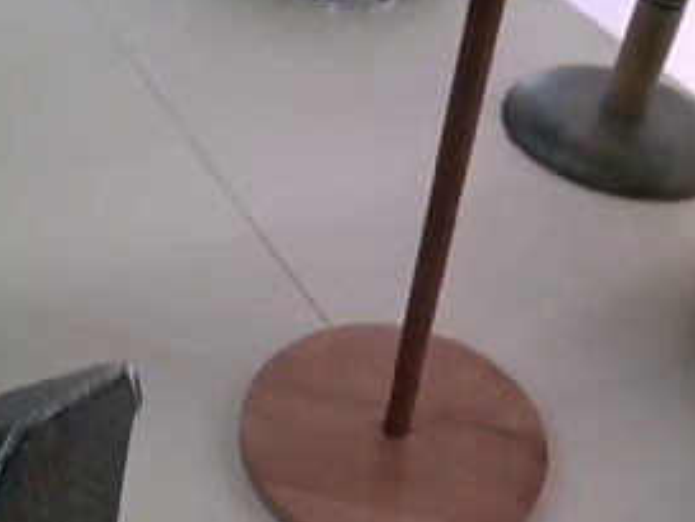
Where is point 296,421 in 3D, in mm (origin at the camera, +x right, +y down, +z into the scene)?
(-23, 73, 450)

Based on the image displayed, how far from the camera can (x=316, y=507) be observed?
16.27 inches

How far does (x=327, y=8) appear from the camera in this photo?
80.1cm

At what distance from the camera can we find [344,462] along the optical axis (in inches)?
17.17

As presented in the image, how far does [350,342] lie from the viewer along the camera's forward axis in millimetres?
495

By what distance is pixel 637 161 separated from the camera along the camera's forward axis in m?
0.669

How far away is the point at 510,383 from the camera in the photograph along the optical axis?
0.487 m

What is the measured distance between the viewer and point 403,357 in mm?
434

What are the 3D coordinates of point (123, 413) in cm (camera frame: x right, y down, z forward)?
(-2.1, 1.5, 9.5)

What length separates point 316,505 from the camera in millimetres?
414

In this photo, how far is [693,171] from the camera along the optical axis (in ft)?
2.226
